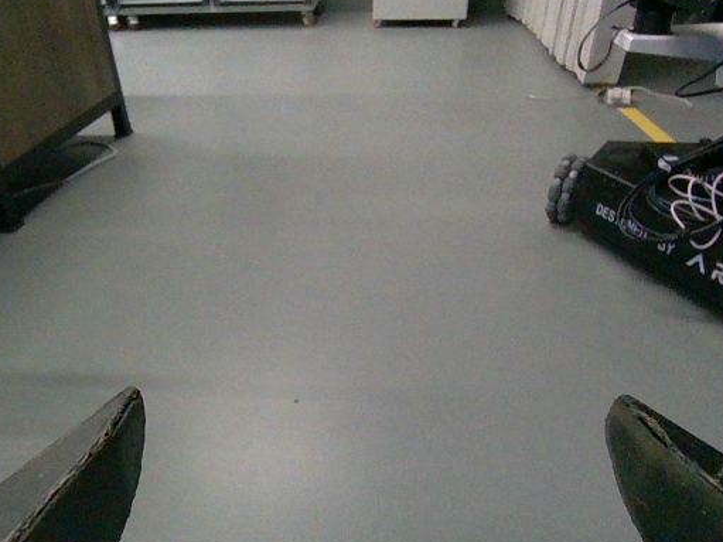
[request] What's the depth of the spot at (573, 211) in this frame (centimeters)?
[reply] That's 122.8 cm.
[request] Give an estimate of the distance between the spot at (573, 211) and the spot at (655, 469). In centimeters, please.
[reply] The distance is about 122.0 cm.
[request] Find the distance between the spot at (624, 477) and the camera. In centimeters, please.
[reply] About 9.6 cm from the camera.
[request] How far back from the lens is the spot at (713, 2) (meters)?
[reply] Roughly 0.982 m from the viewpoint.
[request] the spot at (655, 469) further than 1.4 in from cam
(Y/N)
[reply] Y
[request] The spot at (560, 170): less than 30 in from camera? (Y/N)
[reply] N
